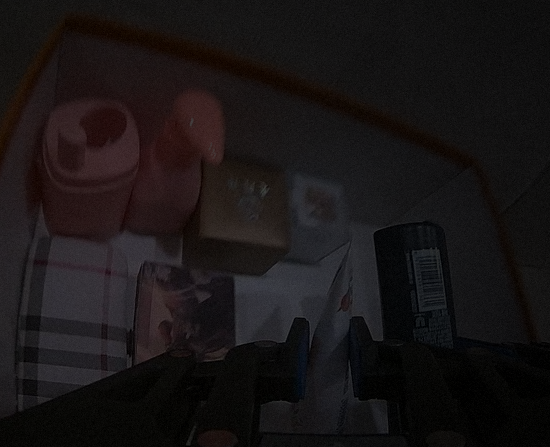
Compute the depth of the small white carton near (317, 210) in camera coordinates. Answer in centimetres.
Roughly 24.0 cm from the viewpoint.
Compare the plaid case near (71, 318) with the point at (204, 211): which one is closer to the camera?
The plaid case near (71, 318) sits closer.
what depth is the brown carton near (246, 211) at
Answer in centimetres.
I'd say 21.5 cm.
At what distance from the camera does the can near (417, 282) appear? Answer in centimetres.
Maybe 15.1 cm.
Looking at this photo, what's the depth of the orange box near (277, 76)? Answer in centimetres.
About 18.5 cm from the camera.
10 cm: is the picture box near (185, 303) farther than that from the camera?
Yes
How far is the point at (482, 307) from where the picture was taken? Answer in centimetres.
The depth is 23.7 cm.
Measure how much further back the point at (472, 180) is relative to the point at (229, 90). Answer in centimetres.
It's 6.9 cm farther away.
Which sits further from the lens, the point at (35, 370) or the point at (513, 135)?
Looks like the point at (513, 135).
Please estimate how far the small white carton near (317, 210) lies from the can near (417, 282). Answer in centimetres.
approx 10.0 cm
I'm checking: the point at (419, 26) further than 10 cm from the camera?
Yes
